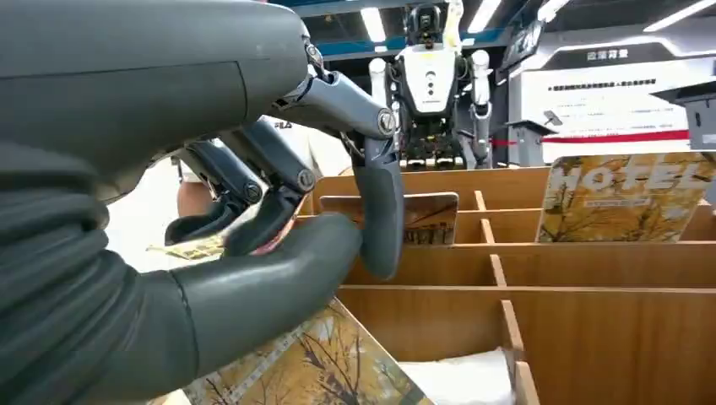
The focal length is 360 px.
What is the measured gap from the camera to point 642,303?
4.52 inches

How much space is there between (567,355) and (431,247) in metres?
0.060

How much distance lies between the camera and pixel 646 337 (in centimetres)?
11.7

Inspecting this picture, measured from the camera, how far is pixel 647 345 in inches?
4.64

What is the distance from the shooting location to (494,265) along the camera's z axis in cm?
13.5

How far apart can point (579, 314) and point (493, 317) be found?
1.09 inches

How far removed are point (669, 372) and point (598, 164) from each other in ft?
0.242

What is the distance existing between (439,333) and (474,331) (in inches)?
0.48

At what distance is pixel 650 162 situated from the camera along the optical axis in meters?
0.110

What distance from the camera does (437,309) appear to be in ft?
0.423

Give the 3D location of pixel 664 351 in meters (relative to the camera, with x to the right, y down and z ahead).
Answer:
(0.099, 0.048, 0.117)

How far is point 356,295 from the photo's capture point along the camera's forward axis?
13.5 centimetres

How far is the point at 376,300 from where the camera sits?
134 mm

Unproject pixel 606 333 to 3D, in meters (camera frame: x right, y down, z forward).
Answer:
(0.081, 0.043, 0.119)

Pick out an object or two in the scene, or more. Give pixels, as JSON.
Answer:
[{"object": "hotel card", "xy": [324, 371]}]
